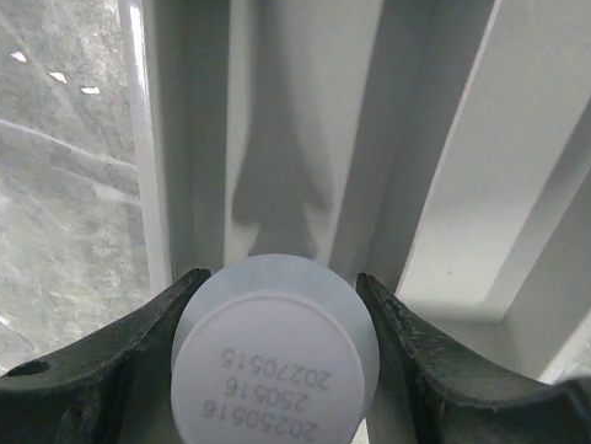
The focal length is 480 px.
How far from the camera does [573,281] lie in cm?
16.0

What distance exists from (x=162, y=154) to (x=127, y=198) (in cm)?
4.9

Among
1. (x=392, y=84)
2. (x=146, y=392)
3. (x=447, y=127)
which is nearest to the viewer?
(x=146, y=392)

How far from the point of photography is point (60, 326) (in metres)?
0.206

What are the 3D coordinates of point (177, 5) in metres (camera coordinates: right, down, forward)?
(-0.028, -0.052, 0.116)

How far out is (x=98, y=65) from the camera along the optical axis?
0.441 ft

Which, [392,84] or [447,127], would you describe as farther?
[392,84]

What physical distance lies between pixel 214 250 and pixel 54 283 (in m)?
0.067

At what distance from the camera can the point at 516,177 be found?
0.158 metres

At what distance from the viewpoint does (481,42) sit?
0.323ft

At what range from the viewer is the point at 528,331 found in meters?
0.182

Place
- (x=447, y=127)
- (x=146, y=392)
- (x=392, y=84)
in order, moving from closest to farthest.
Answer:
(x=146, y=392)
(x=447, y=127)
(x=392, y=84)

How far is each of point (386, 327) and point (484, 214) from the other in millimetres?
80

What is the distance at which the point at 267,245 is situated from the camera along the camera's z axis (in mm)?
176

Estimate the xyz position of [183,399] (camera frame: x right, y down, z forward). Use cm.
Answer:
(-2.1, 3.4, 9.1)

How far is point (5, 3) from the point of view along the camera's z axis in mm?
124

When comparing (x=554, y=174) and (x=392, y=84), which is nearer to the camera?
(x=392, y=84)

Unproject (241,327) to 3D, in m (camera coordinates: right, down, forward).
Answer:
(-0.010, 0.020, 0.089)

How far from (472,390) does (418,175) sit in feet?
0.252

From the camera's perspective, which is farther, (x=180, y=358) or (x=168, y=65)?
(x=168, y=65)

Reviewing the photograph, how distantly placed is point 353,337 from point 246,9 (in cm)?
8.6

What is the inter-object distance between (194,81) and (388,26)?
5.5cm

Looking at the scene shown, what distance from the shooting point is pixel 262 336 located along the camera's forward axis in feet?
0.293
